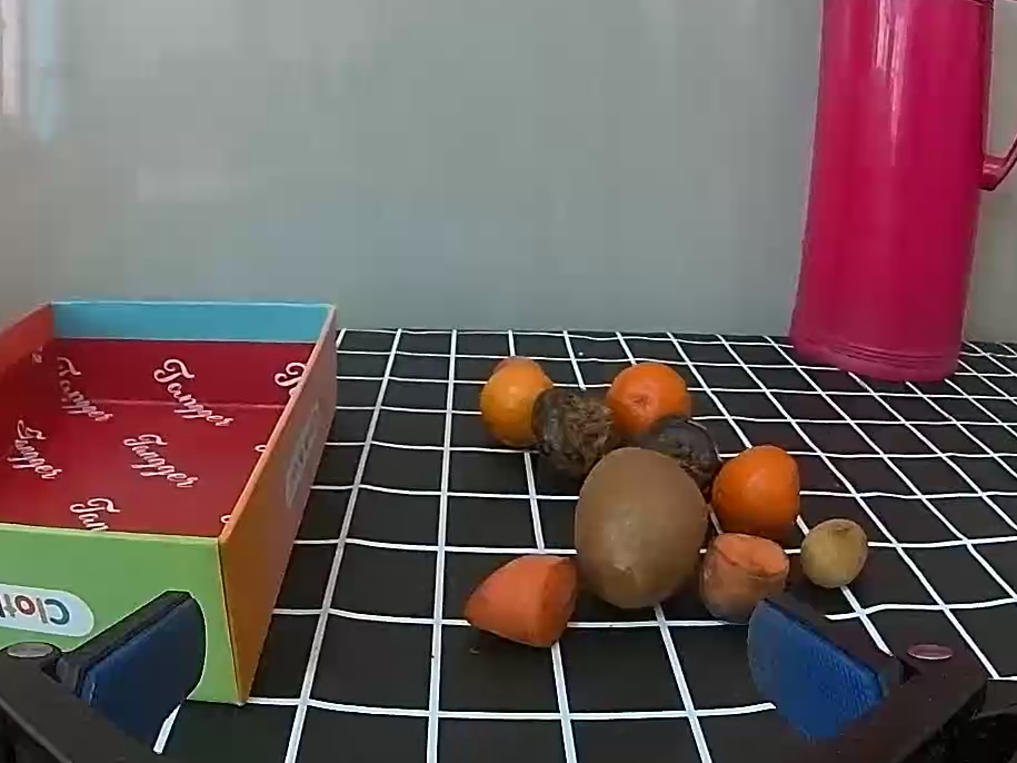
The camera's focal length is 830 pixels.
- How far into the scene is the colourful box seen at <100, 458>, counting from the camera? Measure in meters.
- It's roughly 0.371 meters from the lens.
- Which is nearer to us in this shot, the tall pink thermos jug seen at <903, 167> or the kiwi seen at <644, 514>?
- That's the kiwi.
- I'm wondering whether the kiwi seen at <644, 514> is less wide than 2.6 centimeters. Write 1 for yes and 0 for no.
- 0
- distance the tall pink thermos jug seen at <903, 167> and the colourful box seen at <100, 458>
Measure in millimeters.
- It's about 516 millimeters.
